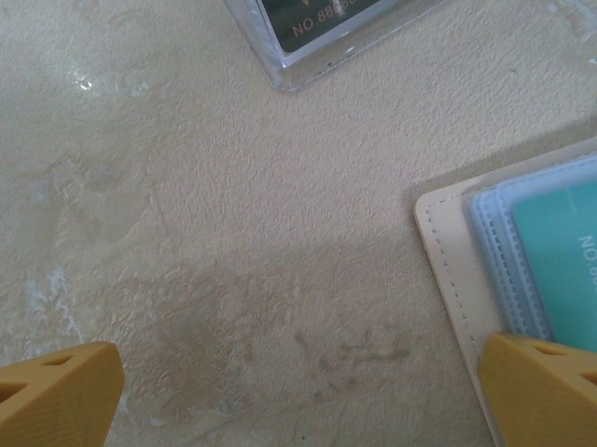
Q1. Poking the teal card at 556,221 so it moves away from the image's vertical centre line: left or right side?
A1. left

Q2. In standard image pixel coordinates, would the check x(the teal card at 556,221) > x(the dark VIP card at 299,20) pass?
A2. yes

